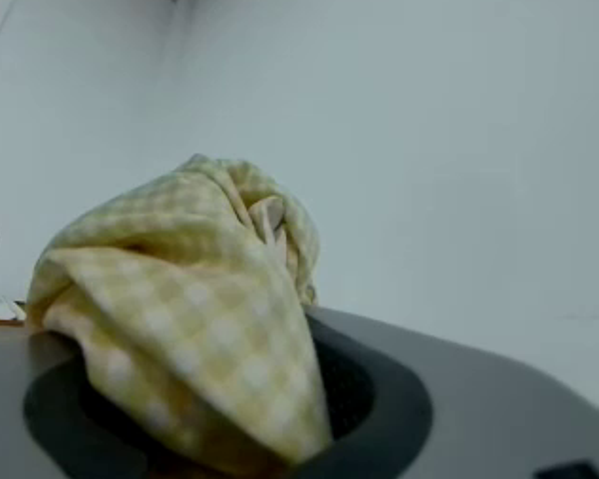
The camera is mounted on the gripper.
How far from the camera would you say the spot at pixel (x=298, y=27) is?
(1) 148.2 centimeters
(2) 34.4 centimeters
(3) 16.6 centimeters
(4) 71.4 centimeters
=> (4)
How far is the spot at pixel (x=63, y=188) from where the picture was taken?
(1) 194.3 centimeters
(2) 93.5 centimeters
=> (2)
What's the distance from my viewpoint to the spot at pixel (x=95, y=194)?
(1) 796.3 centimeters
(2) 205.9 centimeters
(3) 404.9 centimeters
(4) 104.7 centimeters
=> (4)
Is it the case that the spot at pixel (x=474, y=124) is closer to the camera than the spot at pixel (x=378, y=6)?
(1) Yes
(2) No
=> (1)
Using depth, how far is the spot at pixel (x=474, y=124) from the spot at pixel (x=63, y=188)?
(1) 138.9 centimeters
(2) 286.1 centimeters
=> (1)
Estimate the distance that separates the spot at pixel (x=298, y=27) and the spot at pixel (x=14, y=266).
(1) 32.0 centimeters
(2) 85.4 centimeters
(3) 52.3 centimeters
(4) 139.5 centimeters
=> (4)
